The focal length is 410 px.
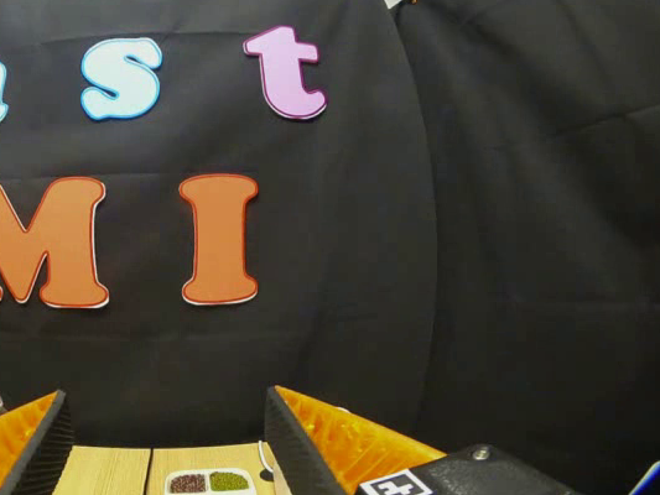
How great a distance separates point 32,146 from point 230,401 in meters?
0.856

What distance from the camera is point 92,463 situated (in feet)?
2.026

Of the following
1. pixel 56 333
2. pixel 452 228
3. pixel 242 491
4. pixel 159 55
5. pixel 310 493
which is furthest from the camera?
pixel 452 228

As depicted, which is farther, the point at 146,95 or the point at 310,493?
the point at 146,95

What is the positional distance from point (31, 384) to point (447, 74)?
1478 mm

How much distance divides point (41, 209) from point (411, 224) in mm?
932

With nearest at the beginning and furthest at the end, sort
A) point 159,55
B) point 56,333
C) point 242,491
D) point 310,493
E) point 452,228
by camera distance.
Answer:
point 310,493, point 242,491, point 56,333, point 159,55, point 452,228

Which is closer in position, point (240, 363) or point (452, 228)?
point (240, 363)

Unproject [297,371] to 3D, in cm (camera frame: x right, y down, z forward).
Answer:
(-6.0, 34.7, 94.8)

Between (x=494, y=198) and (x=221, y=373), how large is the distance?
0.829 metres

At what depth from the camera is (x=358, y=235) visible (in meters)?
1.014

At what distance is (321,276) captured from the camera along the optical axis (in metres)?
0.974

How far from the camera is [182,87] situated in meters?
0.862

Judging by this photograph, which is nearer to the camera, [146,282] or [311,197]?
[146,282]

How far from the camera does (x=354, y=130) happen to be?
3.407 feet

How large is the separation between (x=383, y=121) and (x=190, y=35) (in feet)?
1.955

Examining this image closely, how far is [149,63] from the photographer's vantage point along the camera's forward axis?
83.0 centimetres

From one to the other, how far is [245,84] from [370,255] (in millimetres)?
586

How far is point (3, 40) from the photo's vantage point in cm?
65.7

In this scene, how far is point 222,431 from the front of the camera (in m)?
0.872

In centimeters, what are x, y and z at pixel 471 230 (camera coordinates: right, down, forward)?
(38.7, -4.1, 101.8)

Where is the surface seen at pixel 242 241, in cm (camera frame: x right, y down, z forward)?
(-20.3, -1.4, 89.9)

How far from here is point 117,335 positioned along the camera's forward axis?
77.4 cm
